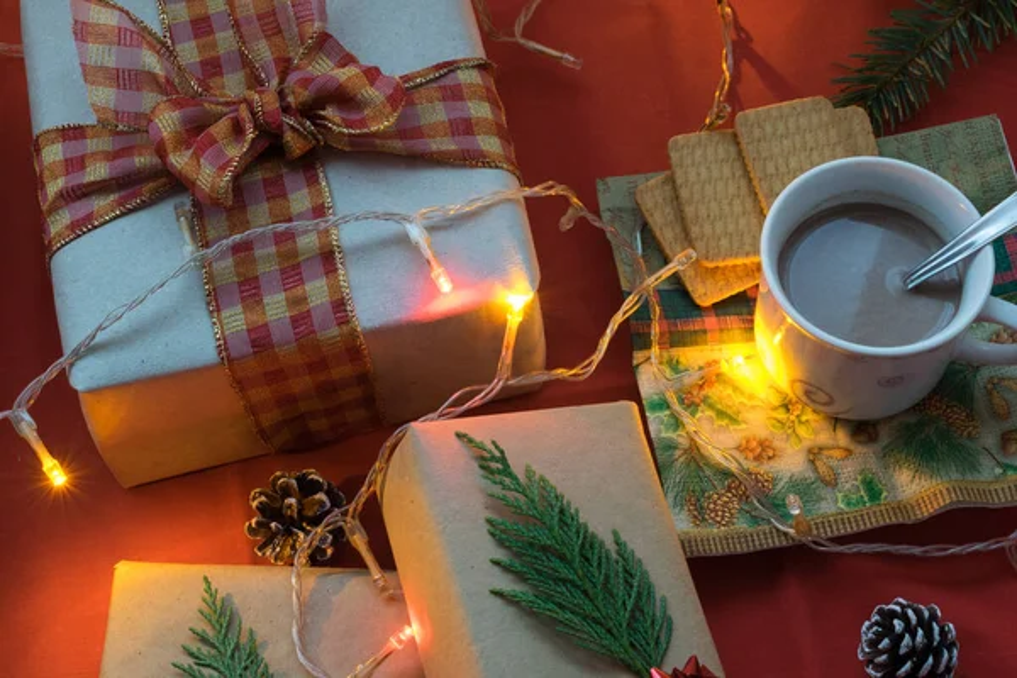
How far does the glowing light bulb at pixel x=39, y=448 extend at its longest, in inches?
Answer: 1.2 inches
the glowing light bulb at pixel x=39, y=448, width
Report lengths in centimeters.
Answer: 0.5 centimeters
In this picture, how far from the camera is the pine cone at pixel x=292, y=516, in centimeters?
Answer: 67.0 centimeters
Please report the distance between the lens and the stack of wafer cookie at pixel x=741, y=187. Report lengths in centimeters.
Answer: 69.4 centimeters
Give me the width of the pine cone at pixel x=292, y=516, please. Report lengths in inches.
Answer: 1.4 inches
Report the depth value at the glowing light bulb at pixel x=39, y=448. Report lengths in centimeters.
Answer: 66.9 centimeters
